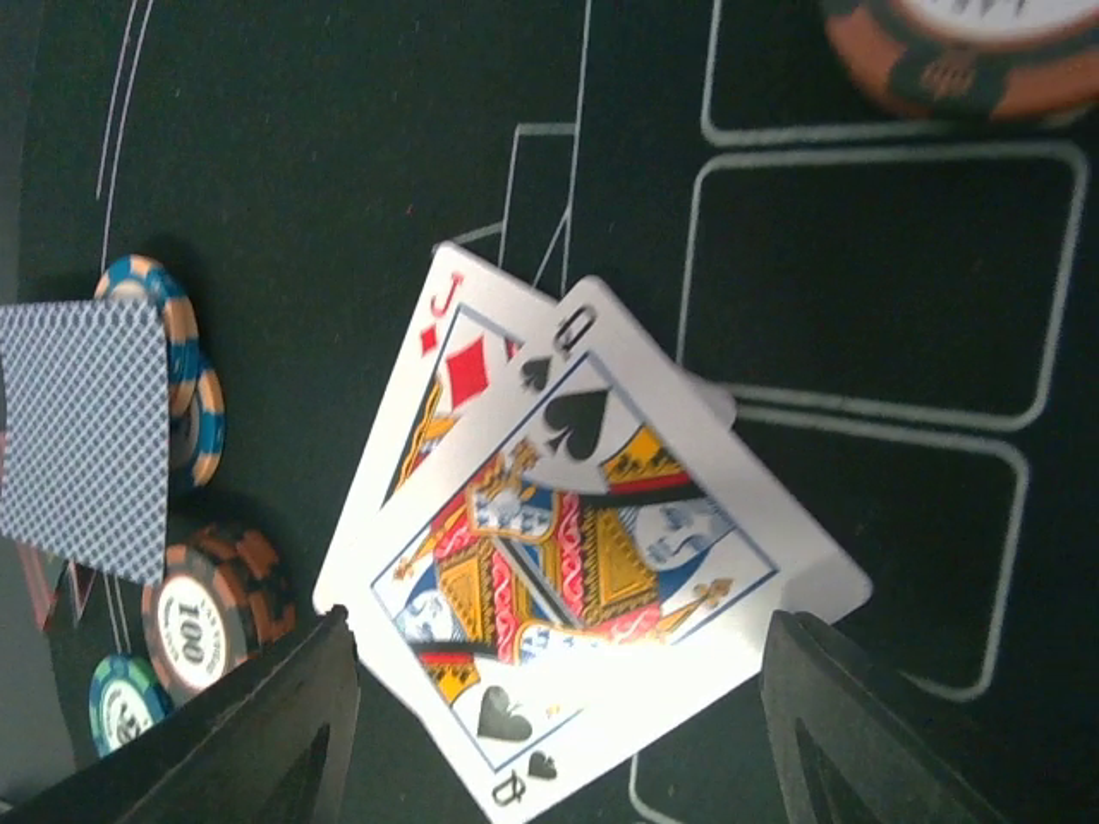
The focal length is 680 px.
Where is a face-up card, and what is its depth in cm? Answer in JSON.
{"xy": [577, 574], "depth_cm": 11.1}
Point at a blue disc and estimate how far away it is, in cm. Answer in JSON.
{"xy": [127, 702], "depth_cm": 17.4}
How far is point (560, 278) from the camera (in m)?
0.111
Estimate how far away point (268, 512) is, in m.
0.154
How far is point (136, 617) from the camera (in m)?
0.189
